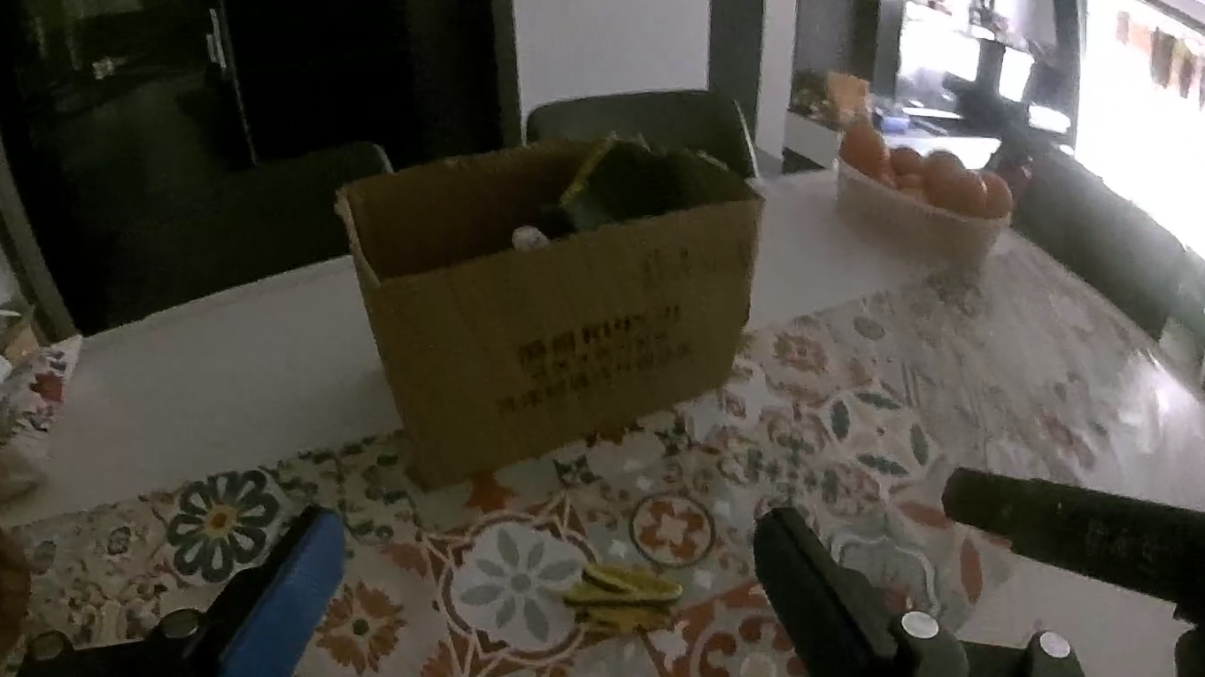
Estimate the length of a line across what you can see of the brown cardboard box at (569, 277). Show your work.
Actual size ≈ 21.1 cm
Endpoints: (532, 146), (613, 429)
Size in the image = √((613 - 532)² + (429 - 146)²) = 294 px
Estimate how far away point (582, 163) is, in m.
0.397
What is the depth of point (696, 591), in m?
0.272
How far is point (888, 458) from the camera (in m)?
0.328
